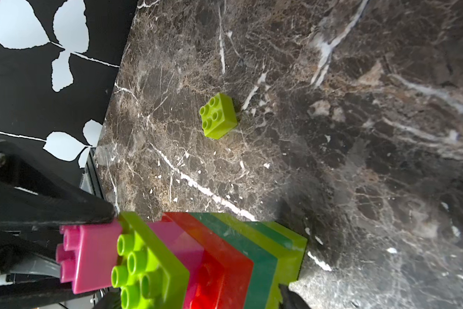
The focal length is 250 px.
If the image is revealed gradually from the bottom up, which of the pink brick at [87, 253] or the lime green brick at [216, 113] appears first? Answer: The pink brick.
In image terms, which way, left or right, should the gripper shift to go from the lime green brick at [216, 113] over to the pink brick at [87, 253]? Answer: Left.
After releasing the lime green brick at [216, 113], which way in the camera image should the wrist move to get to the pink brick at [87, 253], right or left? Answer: Left.
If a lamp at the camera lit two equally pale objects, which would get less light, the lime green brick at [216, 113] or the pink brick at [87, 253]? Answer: The lime green brick.
